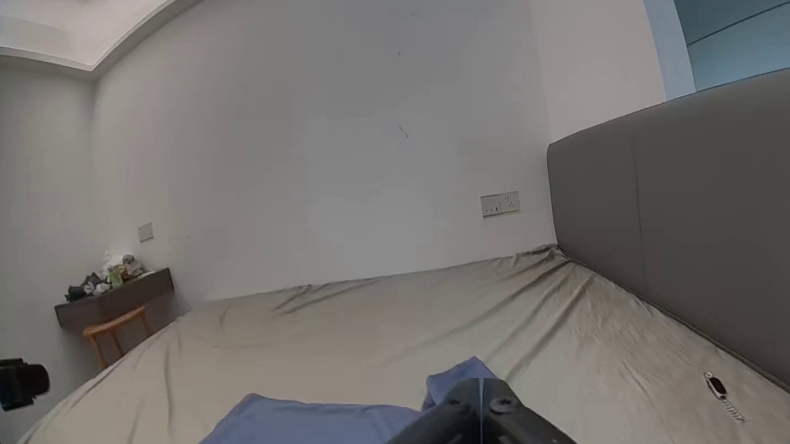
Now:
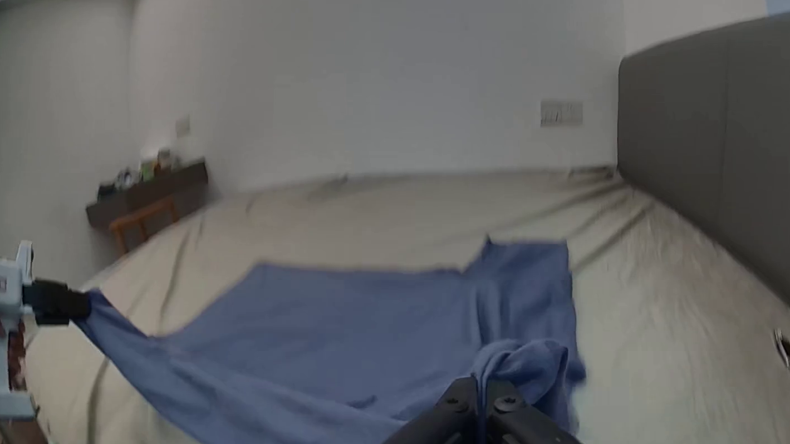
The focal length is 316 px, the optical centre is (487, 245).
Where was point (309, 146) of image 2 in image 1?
[270, 256]
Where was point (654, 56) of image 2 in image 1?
[575, 145]
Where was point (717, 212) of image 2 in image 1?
[645, 279]
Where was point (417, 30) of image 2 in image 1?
[361, 141]
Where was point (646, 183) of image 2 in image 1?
[583, 259]
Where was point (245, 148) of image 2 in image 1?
[208, 258]
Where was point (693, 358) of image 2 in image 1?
[633, 412]
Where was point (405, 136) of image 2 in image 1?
[360, 242]
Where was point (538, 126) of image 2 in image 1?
[481, 219]
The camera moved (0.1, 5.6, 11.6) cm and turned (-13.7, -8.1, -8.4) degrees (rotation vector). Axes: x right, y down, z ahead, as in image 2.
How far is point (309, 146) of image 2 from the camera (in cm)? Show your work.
In image 1: (270, 256)
Lens distortion: too large to triangulate
Depth by eye ≈ 132.1 cm
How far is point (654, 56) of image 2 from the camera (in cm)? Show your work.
In image 1: (575, 145)
Lens distortion: too large to triangulate
Depth by eye ≈ 76.3 cm
